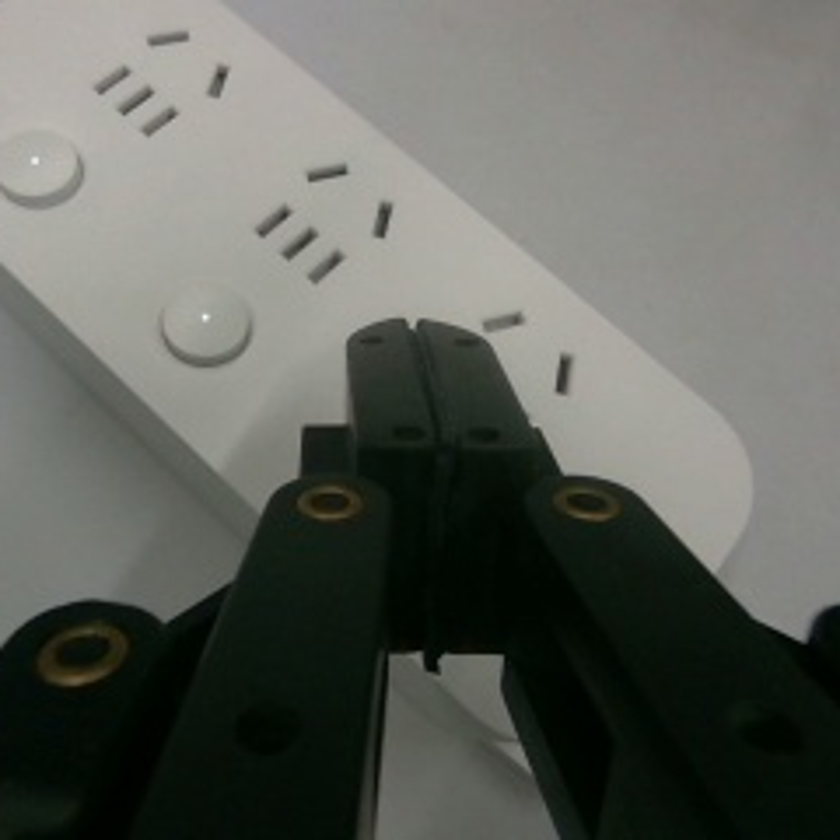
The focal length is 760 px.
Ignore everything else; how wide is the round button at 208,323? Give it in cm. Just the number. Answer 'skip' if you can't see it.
1.4
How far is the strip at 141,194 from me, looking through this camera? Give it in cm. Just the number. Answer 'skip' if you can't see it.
13.6
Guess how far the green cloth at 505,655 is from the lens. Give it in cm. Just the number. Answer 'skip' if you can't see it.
skip
